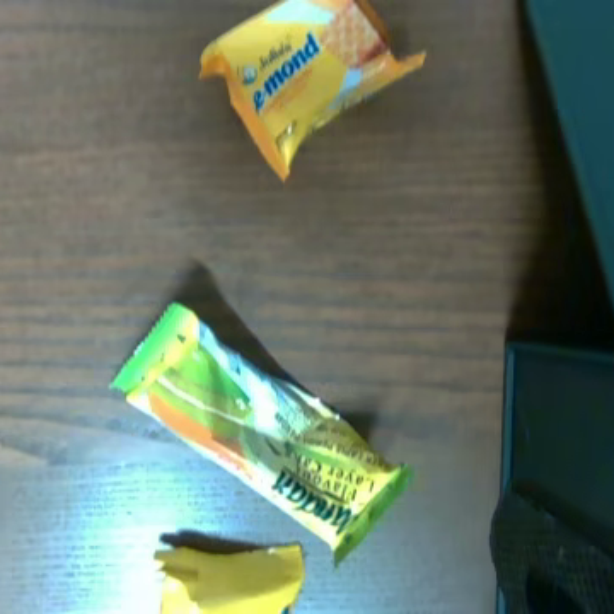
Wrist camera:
How far is the green packet @ [254, 423] from me, looking through this camera?
(1) 0.879 m
(2) 0.227 m
(3) 1.732 m
(4) 0.446 m
Answer: 2
What's the green packet @ [254, 423]'s width?
(1) 0.032 m
(2) 0.045 m
(3) 0.015 m
(4) 0.022 m
Answer: 2
Measure the green packet @ [254, 423] for me, longest side.
(1) 0.083 m
(2) 0.059 m
(3) 0.117 m
Answer: 3
depth from camera for the yellow packet @ [248, 582]
(1) 0.232 m
(2) 0.467 m
Answer: 1
